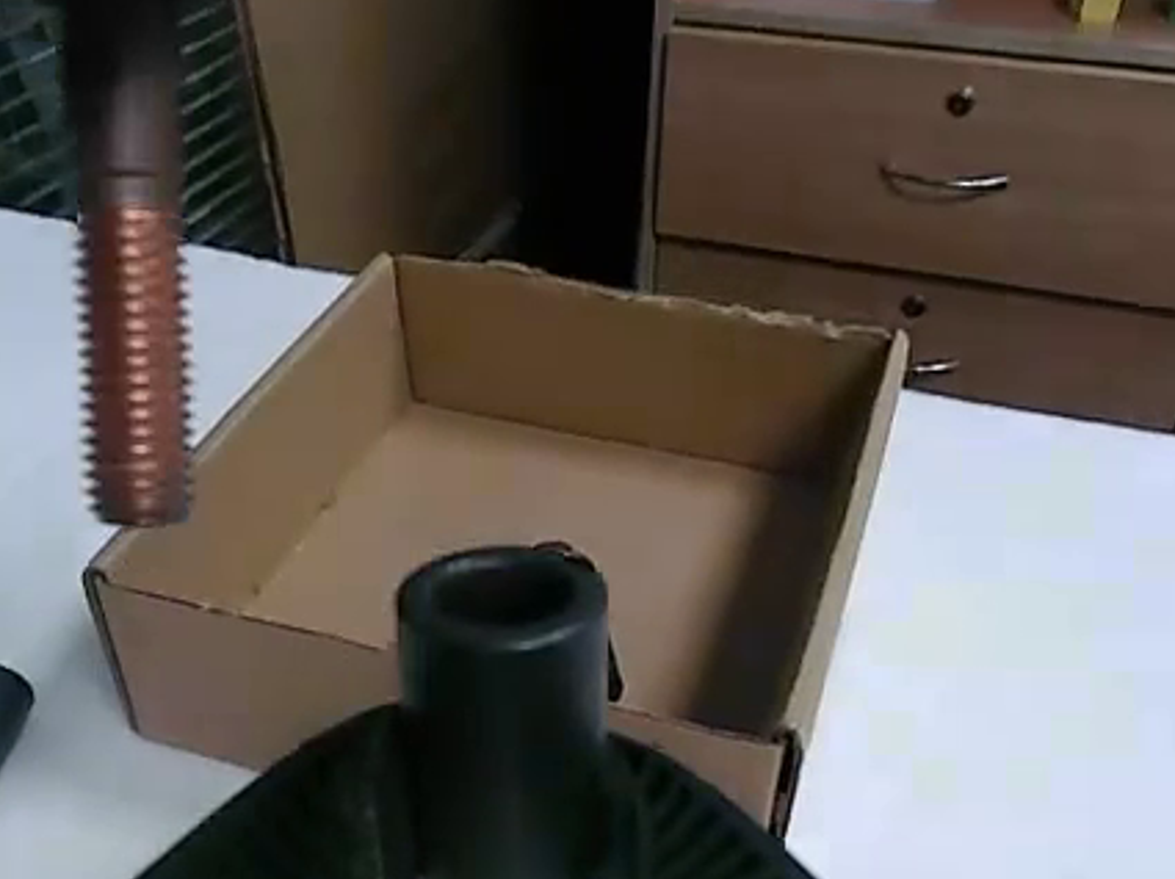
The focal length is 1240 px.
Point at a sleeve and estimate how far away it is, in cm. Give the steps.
Position in the image: (504, 709)
Opposite edges: (405, 761), (612, 750)
Size in pixels = sqrt((612 - 405)^2 + (761 - 750)^2) = 207 px
True size: about 2.1 cm
Depth = focal length * true size / size in pixels = 1240 * 2.1 / 207 = 12.6 cm
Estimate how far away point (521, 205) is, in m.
1.806
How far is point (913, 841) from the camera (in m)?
0.278
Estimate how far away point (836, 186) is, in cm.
124.8
